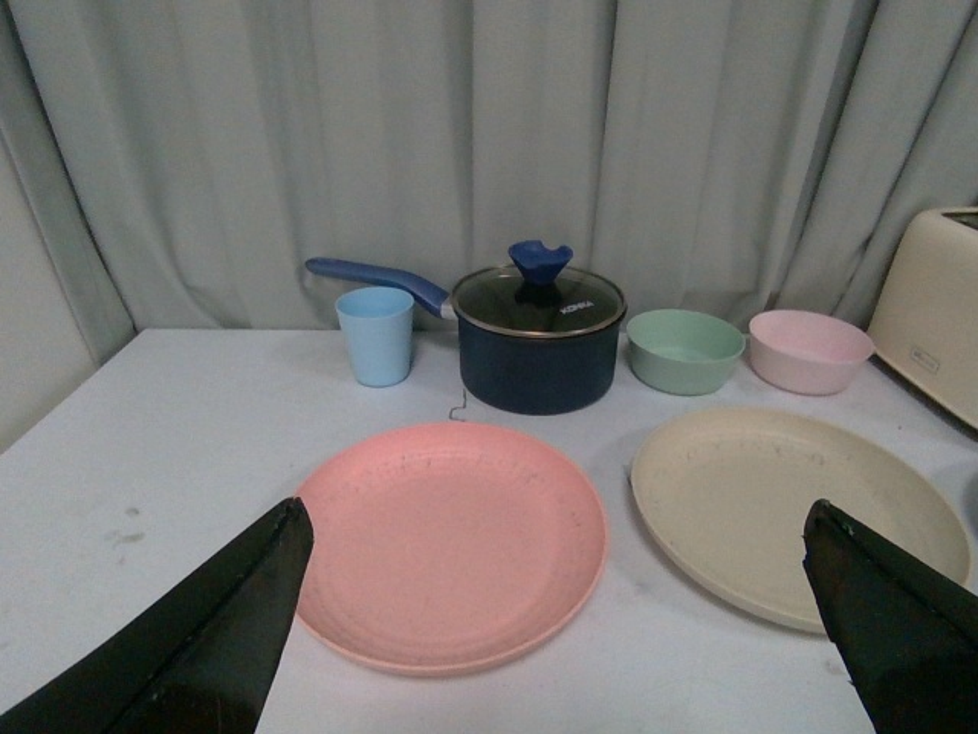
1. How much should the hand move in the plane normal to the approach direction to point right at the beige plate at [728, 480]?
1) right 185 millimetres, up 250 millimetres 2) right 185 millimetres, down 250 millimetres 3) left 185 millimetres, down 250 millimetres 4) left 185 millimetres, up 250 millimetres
2) right 185 millimetres, down 250 millimetres
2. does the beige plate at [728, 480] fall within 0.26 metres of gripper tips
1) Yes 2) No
2) No
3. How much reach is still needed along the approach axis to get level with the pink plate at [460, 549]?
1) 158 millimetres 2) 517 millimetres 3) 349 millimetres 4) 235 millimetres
4) 235 millimetres
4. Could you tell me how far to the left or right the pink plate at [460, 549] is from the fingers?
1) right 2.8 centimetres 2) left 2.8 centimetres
2) left 2.8 centimetres
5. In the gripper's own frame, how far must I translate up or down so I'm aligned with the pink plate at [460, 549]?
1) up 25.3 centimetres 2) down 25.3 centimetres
2) down 25.3 centimetres
